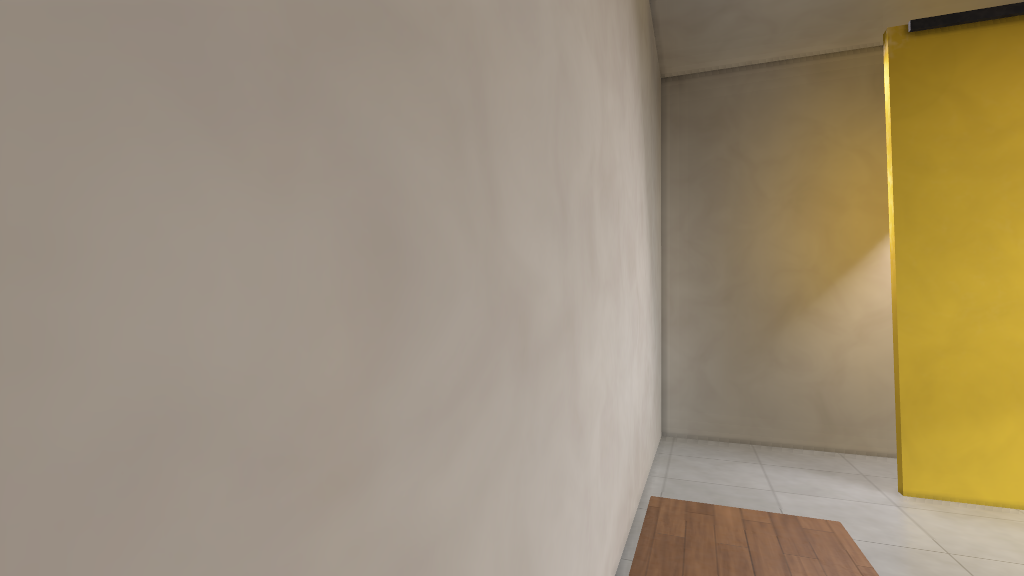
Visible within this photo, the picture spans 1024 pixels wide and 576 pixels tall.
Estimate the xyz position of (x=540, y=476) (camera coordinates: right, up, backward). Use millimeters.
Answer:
(58, -384, -1009)

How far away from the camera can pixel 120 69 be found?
0.28 m

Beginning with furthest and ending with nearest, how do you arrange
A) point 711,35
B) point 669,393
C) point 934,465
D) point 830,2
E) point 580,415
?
point 669,393 → point 711,35 → point 830,2 → point 934,465 → point 580,415

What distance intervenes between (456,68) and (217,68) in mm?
384

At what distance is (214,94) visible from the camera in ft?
1.09

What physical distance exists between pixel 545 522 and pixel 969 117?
3484 mm

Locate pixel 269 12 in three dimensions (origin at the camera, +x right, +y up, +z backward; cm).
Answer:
(-18.4, 20.9, -37.5)

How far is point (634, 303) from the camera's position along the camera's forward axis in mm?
2518

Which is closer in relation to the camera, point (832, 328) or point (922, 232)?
point (922, 232)

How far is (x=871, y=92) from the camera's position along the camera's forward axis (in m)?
3.90

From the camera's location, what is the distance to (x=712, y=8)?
11.431 ft

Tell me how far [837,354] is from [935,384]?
3.372ft

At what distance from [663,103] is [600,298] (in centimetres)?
345.6

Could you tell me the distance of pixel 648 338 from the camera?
3215mm

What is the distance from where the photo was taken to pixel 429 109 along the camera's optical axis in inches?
23.58

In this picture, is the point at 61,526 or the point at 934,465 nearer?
the point at 61,526

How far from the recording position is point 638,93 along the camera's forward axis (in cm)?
275.0

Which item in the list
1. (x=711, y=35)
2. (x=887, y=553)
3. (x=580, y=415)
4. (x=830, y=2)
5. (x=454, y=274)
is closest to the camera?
(x=454, y=274)

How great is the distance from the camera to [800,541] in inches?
86.71

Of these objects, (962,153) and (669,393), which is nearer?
(962,153)

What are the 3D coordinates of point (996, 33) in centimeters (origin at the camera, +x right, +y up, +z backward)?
(278.4, 146.3, -284.8)

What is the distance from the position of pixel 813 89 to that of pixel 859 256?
1.41 metres

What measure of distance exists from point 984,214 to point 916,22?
3.947ft
